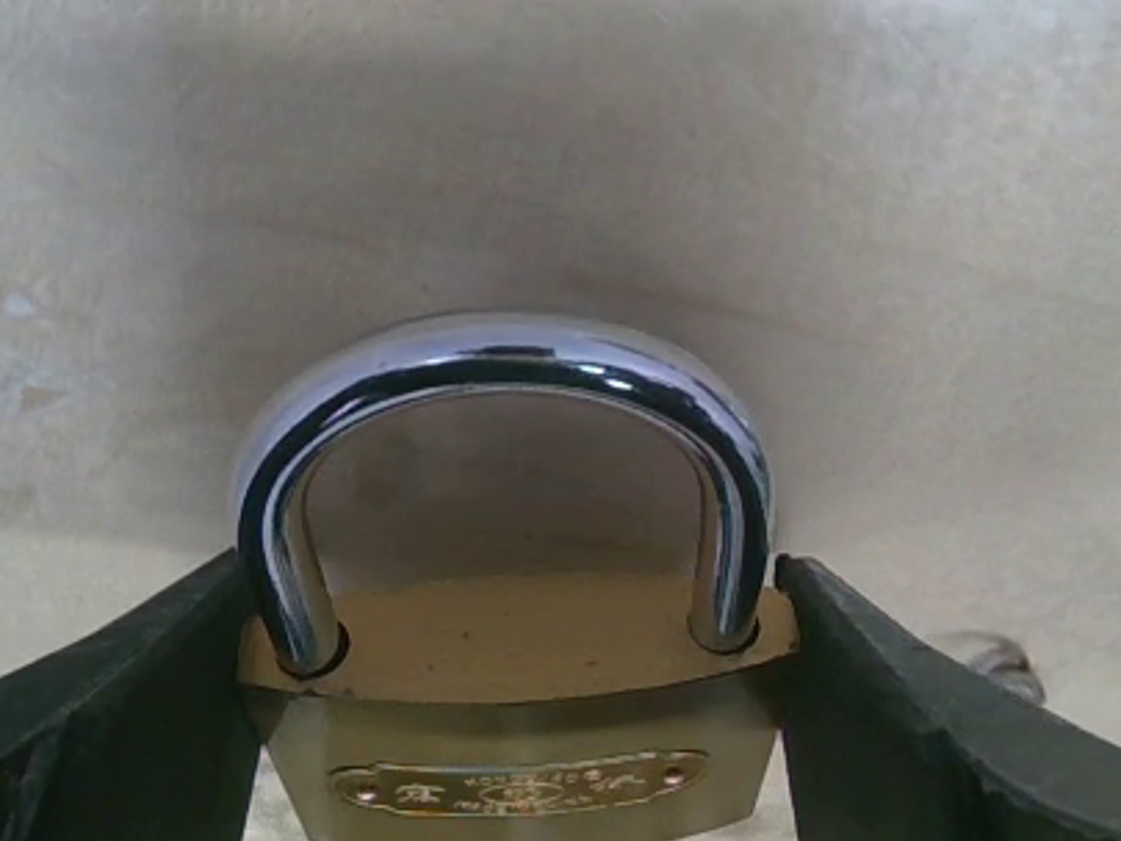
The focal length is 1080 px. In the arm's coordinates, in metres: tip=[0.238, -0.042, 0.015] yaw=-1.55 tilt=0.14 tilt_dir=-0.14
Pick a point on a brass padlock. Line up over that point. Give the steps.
Brass padlock: at (496, 717)
Spot straight below the gripper: (525, 574)
Offset right in the picture ≈ -0.003 m
Offset up in the picture ≈ 0.010 m (measured in the arm's xy plane; from this camera angle, the point appears below the landing spot)
Picture right, in the arm's axes = (cos(yaw), sin(yaw)) = (cos(-1.55), sin(-1.55)) = (0.021, -1.000)
Picture up, in the arm's axes = (-sin(yaw), cos(yaw)) = (1.000, 0.021)
Move = offset right × picture right + offset up × picture up = -0.003 × (0.021, -1.000) + 0.010 × (1.000, 0.021) = (0.010, 0.003) m
New position = tip + move = (0.238, -0.042) + (0.010, 0.003) = (0.248, -0.039) m
Length of the move = √(0.010² + 0.003²) = 0.010 m
Lined up before moving (within 0.02 m)? 0.010 < 0.02, so yes
